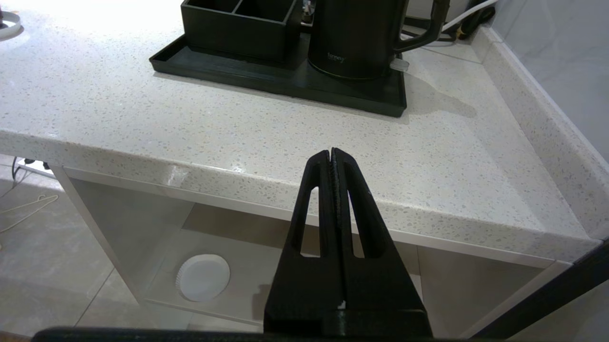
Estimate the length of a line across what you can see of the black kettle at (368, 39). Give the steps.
Physical size ~ 18.1 cm
Edges: (310, 39), (436, 39)
Size in the image = 436 - 310 = 126 px
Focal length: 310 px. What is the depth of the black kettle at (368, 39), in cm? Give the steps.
Depth = focal length * physical size / size in the image = 310 * 18.1 / 126 = 44.5 cm
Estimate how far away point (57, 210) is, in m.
1.261
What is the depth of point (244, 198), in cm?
31.4
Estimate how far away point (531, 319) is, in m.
0.379
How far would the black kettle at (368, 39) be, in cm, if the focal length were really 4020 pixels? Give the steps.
Depth = focal length * physical size / size in the image = 4020 * 18.1 / 126 = 577.5 cm
